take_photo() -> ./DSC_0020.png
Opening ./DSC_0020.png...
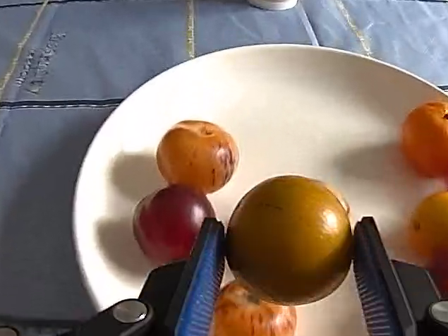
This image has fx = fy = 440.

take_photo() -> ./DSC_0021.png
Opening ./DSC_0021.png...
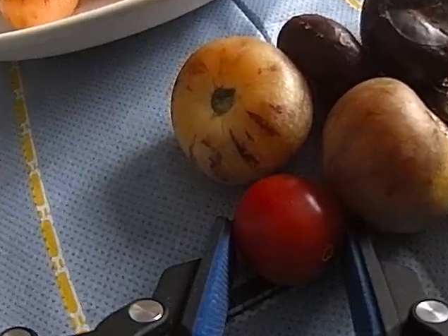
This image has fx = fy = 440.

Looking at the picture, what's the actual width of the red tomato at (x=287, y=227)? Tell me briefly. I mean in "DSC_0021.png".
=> My estimate is 0.029 meters.
